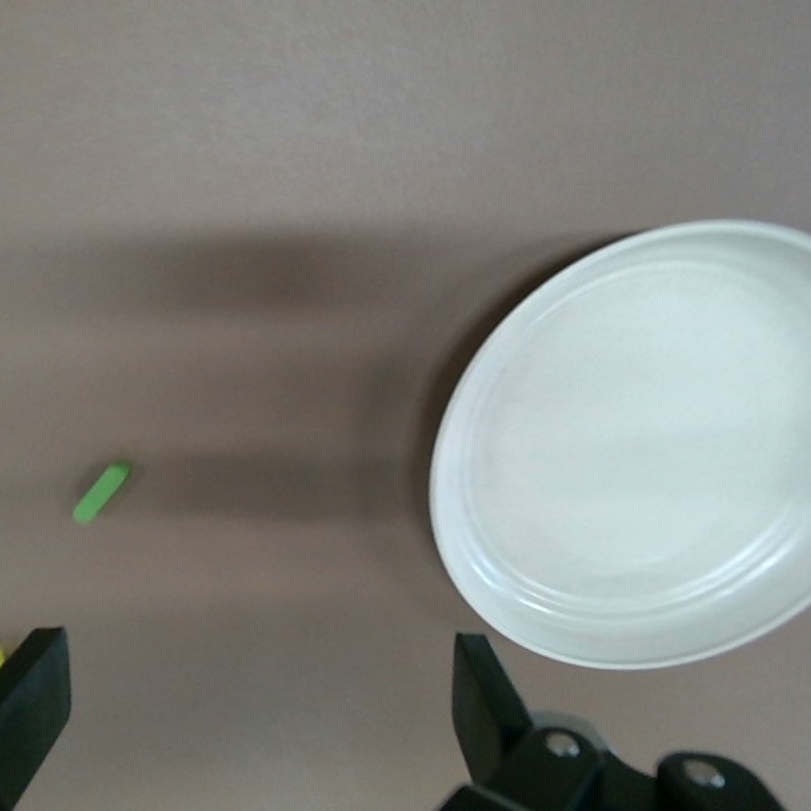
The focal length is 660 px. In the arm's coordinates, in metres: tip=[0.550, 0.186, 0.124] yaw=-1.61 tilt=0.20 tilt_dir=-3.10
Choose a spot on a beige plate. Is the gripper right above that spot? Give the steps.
Beige plate: at (450, 490)
Where the gripper would land: (277, 455)
Offset right in the picture ≈ 0.072 m
Offset up in the picture ≈ -0.009 m
Picture right, in the arm's axes = (cos(yaw), sin(yaw)) = (cos(-1.61), sin(-1.61)) = (-0.039, -0.999)
Picture up, in the arm's axes = (-sin(yaw), cos(yaw)) = (0.999, -0.039)
Move = offset right × picture right + offset up × picture up = 0.072 × (-0.039, -0.999) + (-0.009) × (0.999, -0.039) = (-0.012, -0.072) m
Goal = tip + move = (0.550, 0.186) + (-0.012, -0.072) = (0.538, 0.114) m
Distance to move = √((-0.012)² + (-0.072)²) = 0.073 m
Lined up (within 0.02 m)? 0.073 ≥ 0.02, so no
